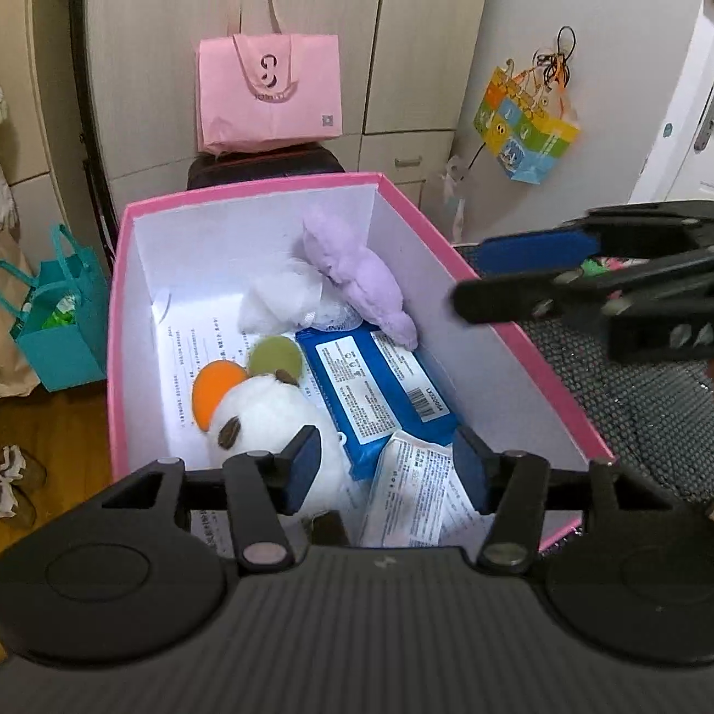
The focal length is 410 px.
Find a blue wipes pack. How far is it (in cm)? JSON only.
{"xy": [375, 385], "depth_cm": 29.0}
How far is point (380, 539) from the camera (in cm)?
20.6
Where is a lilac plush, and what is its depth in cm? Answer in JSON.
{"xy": [336, 251], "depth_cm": 27.7}
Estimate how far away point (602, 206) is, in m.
0.83
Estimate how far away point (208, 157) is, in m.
0.84
